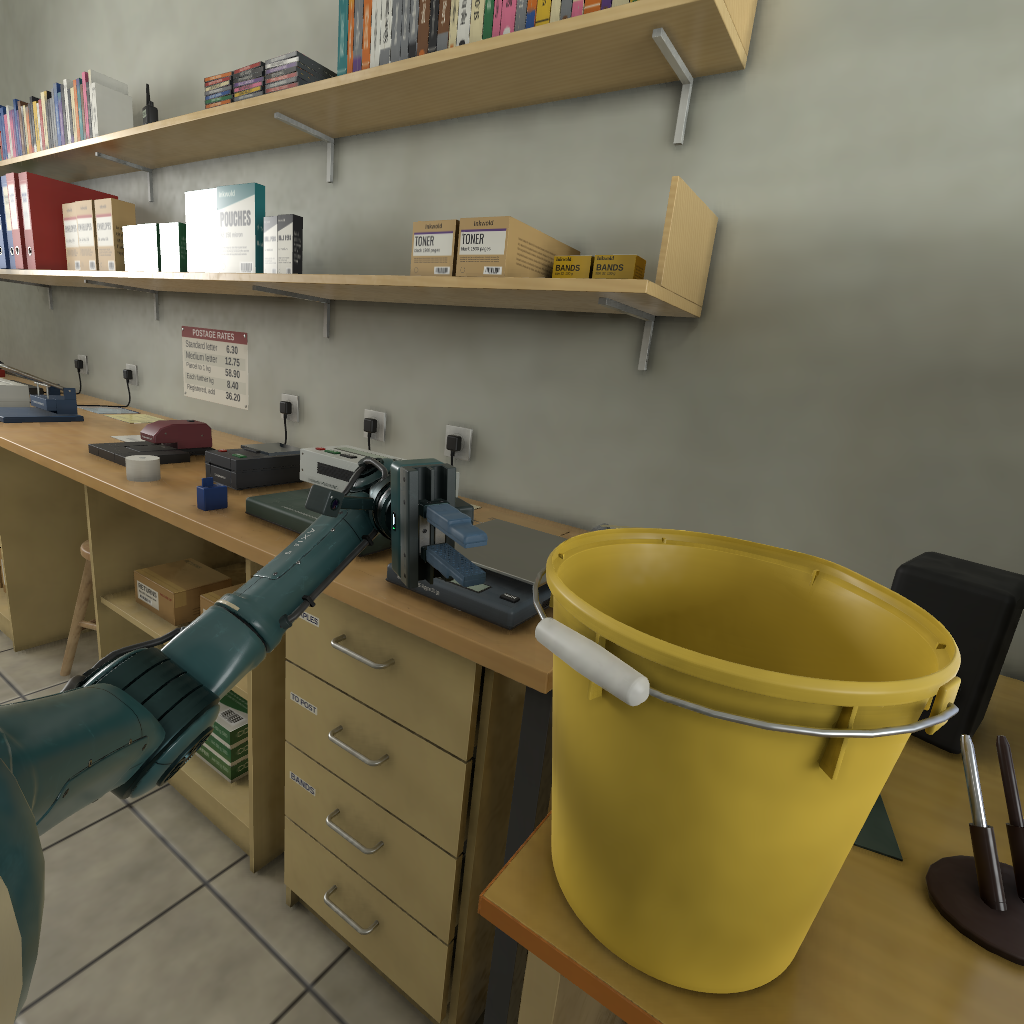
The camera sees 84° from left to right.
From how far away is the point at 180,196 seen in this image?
79.12 inches

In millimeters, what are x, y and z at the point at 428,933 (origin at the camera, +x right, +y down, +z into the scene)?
(-136, 687, 925)

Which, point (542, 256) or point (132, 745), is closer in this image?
point (132, 745)

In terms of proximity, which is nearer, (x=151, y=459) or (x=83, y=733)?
(x=83, y=733)

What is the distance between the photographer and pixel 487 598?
79.4cm

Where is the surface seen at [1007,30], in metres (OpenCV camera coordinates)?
(0.717, -0.697, 0.821)

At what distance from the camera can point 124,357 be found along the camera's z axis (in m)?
2.42

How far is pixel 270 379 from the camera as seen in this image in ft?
6.20

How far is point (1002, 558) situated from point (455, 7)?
1.39 metres

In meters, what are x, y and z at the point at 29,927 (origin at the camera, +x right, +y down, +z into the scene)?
(-0.122, 0.105, 0.144)

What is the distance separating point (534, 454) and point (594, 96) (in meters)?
0.75

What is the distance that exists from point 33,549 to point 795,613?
239.2 centimetres

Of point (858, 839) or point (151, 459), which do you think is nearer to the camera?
point (858, 839)

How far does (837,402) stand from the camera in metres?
1.01

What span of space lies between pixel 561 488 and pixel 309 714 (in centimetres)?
71.6

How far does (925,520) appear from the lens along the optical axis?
3.163ft

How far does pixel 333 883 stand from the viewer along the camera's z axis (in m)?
1.06

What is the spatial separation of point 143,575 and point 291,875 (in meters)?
0.83

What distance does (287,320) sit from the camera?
179.5 cm

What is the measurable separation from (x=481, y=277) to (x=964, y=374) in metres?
0.81

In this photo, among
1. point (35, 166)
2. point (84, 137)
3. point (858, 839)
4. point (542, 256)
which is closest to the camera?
point (858, 839)

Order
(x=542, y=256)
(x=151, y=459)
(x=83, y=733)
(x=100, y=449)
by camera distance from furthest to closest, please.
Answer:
(x=100, y=449) → (x=151, y=459) → (x=542, y=256) → (x=83, y=733)

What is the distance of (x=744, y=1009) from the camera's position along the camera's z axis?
1.264 ft
